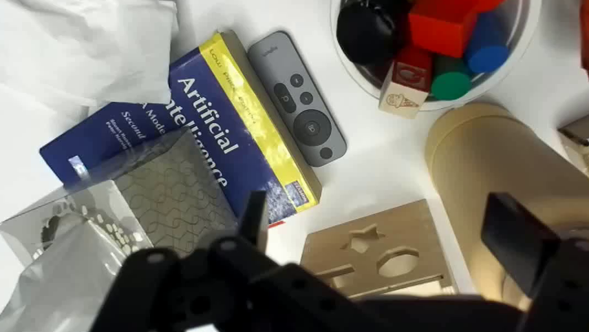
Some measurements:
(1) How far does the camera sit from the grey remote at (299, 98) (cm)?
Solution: About 40 cm.
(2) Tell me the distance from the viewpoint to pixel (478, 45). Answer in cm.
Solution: It's about 30 cm away.
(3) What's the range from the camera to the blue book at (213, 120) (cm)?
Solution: The blue book at (213, 120) sits about 38 cm away.
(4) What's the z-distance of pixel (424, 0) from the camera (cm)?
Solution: 30 cm.
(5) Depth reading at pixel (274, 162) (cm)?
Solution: It's 39 cm away.
